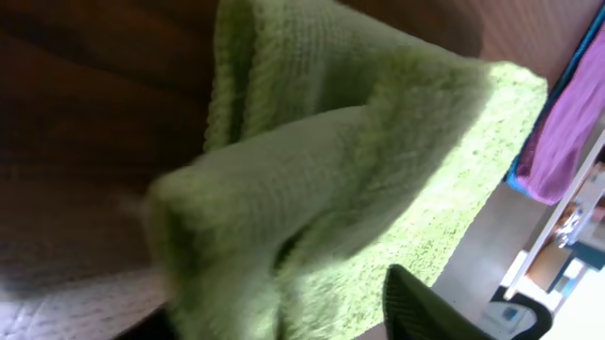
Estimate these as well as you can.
**Next target the green cloth at <359, 189>: what gripper-frame move gets the fingertips there? Tell me briefly.**
Travel 0.6 inches right, 1.2 inches up and 0.1 inches forward.

